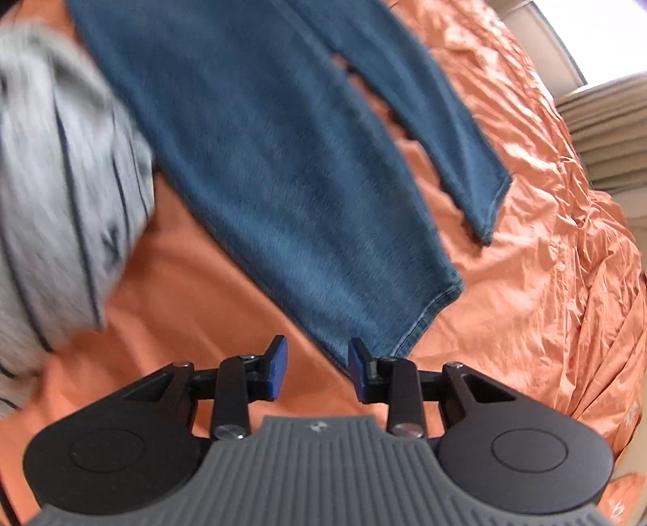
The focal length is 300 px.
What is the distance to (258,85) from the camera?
0.664 feet

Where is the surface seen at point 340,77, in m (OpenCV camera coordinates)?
(0.017, -0.176, 0.231)

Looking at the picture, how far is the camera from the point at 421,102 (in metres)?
0.296

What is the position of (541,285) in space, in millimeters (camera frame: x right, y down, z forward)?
(346, 20, 384)

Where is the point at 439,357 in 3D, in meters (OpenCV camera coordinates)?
(0.110, 0.079, 0.259)

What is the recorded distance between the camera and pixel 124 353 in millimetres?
152

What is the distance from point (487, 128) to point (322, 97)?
321 millimetres

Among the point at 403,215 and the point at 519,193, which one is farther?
the point at 519,193

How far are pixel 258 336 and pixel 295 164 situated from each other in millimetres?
126

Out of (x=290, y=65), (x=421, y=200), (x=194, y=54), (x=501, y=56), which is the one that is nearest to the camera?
(x=194, y=54)

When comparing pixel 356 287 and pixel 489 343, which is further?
pixel 489 343

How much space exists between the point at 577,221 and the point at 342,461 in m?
0.864

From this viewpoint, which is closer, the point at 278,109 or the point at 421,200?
the point at 278,109

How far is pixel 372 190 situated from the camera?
9.54 inches

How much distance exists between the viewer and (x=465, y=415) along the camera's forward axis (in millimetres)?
60

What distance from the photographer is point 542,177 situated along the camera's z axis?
1.473 ft

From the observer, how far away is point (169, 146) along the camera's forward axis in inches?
6.65

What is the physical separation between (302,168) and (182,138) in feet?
0.297

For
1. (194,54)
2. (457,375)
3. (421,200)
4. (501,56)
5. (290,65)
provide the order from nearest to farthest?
(457,375) → (194,54) → (290,65) → (421,200) → (501,56)

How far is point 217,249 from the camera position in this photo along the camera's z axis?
0.182m

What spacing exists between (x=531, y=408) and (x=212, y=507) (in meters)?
0.073

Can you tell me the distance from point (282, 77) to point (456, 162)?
216 mm

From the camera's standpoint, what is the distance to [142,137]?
16.1 centimetres
